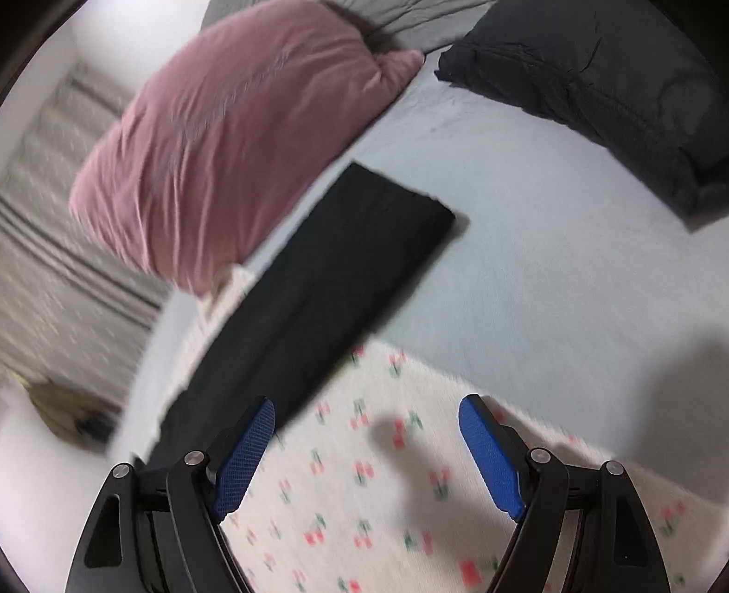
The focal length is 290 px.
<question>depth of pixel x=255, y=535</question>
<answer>about 127 mm</answer>
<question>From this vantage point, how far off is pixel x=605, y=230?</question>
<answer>about 95 mm</answer>
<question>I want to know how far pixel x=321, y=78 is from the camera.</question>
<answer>about 324 mm</answer>
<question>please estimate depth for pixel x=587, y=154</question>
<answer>about 117 mm</answer>
